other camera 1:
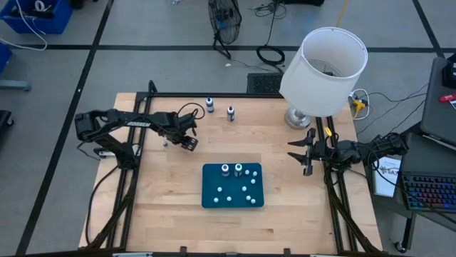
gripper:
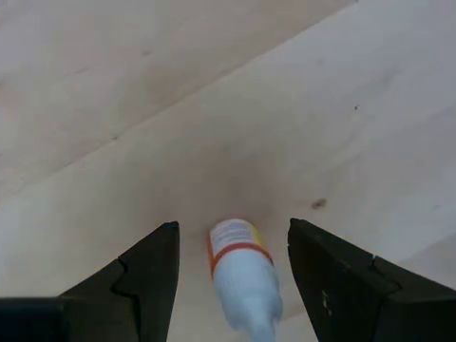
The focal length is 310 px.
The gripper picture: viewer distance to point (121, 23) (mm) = 92
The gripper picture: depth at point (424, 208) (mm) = 120
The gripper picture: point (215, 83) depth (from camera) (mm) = 100
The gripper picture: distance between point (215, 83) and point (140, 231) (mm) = 57
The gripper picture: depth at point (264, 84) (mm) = 102
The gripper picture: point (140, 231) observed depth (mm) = 106
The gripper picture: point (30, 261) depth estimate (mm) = 102
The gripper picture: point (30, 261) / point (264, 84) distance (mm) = 102
